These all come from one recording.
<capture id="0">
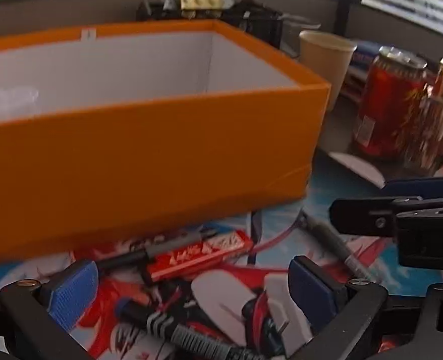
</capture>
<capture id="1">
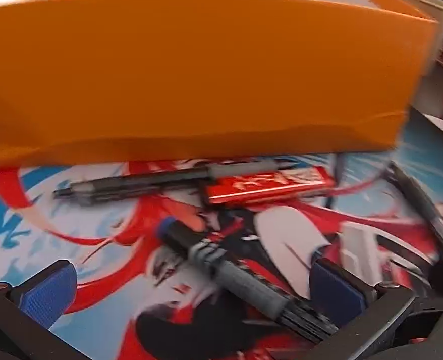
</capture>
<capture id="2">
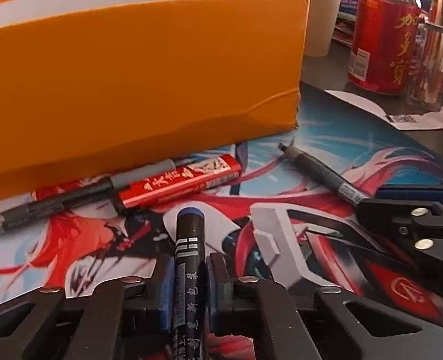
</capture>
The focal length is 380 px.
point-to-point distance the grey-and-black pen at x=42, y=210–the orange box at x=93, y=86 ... 7.3 centimetres
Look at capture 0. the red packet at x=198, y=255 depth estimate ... 24.2 centimetres
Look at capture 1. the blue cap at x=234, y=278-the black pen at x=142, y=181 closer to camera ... The blue cap
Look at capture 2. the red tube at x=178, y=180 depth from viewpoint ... 21.3 centimetres
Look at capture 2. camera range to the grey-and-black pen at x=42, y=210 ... 19.0 centimetres
